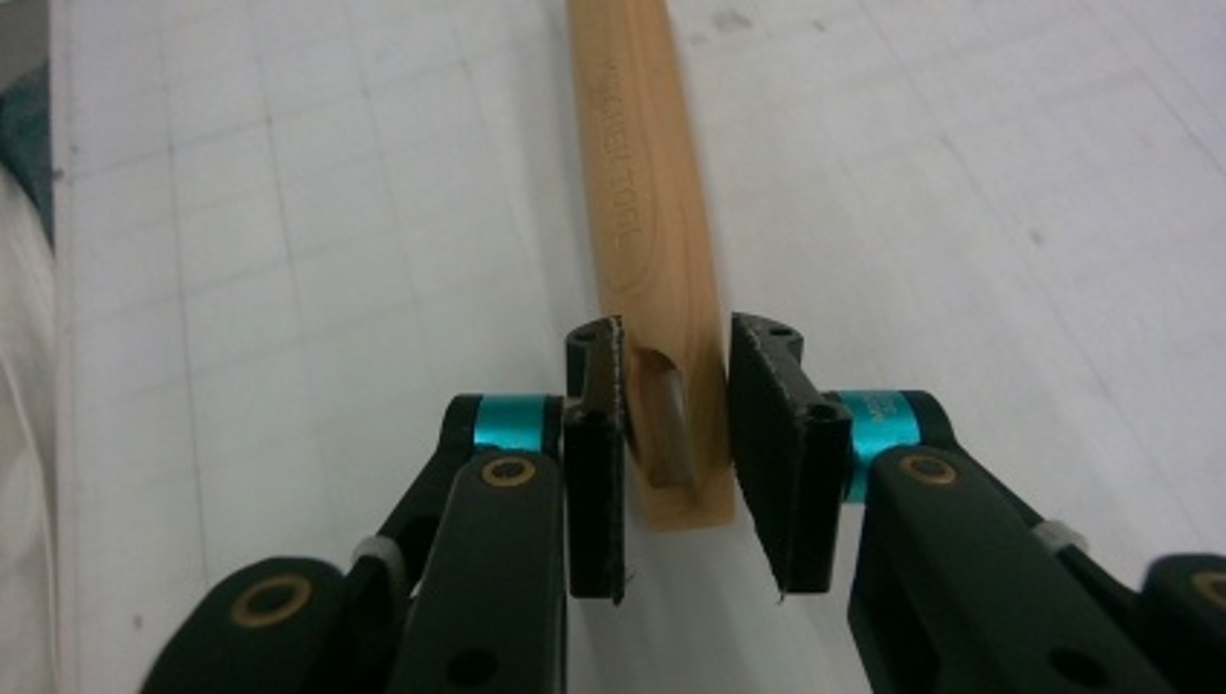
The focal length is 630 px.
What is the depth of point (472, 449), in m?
0.08
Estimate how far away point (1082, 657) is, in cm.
4.6
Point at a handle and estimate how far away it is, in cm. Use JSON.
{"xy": [646, 174], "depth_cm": 10.2}
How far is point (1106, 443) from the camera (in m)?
0.11
